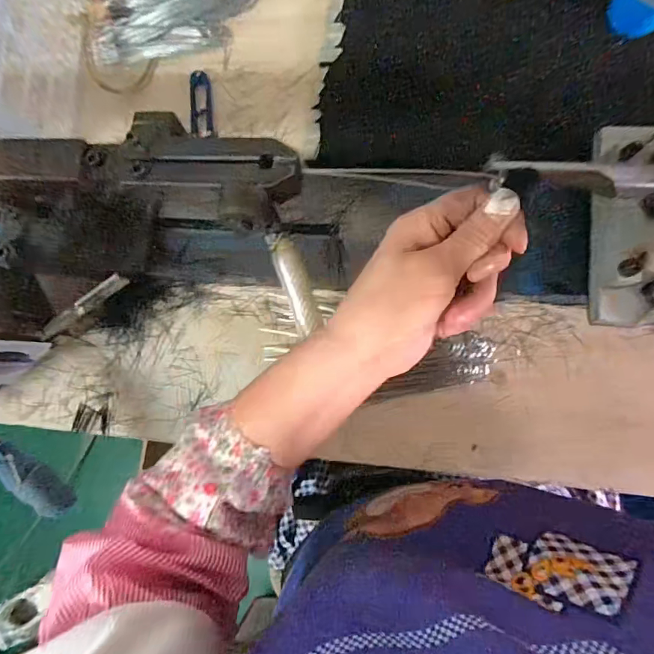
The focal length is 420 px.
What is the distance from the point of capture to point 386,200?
37.5 centimetres

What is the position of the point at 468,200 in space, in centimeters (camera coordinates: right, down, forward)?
(7.9, -7.1, 23.6)

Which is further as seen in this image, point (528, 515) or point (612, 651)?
point (528, 515)

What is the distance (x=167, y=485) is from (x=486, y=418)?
0.28 metres

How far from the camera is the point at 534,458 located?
382mm

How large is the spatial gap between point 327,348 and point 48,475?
11.79 inches

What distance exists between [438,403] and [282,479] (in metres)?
0.18

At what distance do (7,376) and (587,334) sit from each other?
502 millimetres

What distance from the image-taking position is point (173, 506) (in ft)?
0.81

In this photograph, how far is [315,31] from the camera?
44.7 centimetres

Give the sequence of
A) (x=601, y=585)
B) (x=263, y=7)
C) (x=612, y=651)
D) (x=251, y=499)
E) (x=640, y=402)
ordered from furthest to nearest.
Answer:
(x=263, y=7) > (x=640, y=402) > (x=251, y=499) > (x=601, y=585) > (x=612, y=651)

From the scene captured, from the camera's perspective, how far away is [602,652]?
6.67 inches

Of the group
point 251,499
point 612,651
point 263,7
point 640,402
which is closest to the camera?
point 612,651

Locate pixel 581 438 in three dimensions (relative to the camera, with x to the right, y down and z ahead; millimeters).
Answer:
(228, 99, 380)

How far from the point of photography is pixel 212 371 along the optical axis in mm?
421

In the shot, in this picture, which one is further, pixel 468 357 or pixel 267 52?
pixel 267 52

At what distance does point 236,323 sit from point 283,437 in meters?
0.19

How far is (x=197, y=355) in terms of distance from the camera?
0.43 meters

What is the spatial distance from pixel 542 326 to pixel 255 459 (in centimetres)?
28.6

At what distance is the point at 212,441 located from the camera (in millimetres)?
253

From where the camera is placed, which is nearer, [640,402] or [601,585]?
[601,585]

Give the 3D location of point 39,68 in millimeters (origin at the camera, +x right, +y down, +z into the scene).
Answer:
(-276, -248, 408)

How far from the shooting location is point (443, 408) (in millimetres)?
392
